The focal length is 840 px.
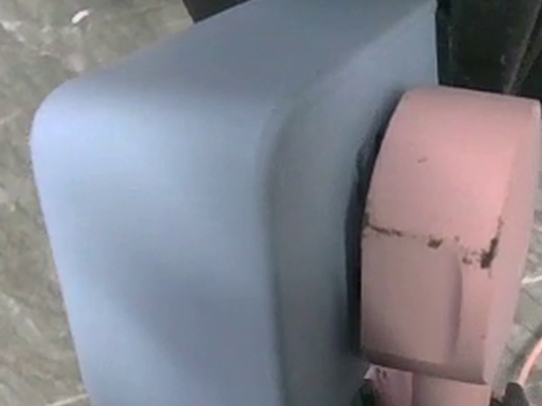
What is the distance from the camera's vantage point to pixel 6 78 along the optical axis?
16.02 inches

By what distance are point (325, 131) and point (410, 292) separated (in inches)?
0.80

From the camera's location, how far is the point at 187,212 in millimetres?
83

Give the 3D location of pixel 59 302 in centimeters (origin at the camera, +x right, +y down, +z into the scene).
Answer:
(-8.7, 4.3, 38.8)

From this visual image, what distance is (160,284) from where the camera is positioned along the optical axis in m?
0.088

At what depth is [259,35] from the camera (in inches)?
4.03

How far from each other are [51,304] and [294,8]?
30.0cm

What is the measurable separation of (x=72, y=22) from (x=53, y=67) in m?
0.021

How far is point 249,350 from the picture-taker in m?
0.087

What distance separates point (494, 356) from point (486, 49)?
1.76 inches

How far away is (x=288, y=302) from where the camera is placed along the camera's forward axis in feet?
0.283

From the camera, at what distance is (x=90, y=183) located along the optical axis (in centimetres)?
8.7

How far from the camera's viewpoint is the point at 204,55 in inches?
3.75

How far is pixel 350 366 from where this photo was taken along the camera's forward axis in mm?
103

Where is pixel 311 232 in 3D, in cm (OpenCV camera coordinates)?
(0.4, 0.3, 8.8)

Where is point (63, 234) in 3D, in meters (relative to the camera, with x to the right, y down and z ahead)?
(-0.020, 0.003, 0.091)

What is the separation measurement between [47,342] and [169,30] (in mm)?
143

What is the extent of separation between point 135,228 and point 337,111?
2.4 cm
